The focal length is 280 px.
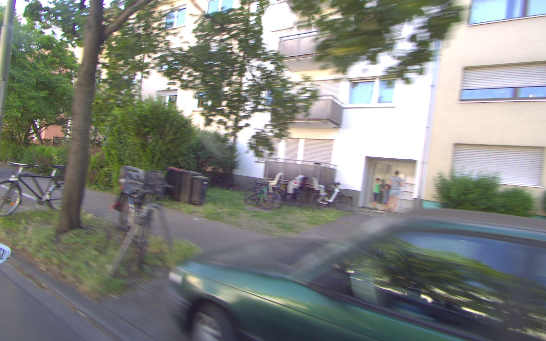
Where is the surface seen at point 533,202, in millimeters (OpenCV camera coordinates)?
(7907, 716, 8549)

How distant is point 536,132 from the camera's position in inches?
365

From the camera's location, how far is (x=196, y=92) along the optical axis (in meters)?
4.93

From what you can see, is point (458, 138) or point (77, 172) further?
point (458, 138)

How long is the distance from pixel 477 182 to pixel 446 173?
134 centimetres

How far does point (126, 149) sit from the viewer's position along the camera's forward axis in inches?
348

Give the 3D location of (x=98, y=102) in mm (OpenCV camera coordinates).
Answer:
(-4128, -1709, 6595)

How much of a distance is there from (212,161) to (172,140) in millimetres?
4591

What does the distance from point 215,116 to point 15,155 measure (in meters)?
15.3

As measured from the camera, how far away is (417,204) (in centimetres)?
1092

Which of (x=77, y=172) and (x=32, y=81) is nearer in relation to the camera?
(x=77, y=172)

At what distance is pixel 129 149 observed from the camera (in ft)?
28.7

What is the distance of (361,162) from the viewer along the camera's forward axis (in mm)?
12321

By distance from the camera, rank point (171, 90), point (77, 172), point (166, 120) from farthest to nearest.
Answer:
point (166, 120)
point (171, 90)
point (77, 172)

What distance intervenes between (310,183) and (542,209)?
7.79 m

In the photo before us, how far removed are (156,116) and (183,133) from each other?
0.92m

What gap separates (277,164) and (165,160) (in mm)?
5425

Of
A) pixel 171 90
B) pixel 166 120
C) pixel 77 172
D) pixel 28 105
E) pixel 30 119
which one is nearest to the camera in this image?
pixel 77 172

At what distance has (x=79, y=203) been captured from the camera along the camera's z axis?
182 inches

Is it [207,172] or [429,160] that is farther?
[207,172]

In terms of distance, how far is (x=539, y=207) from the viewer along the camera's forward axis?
30.0ft

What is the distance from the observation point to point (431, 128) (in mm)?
10848

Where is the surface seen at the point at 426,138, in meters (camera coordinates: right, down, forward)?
(5.82, -1.45, 10.76)
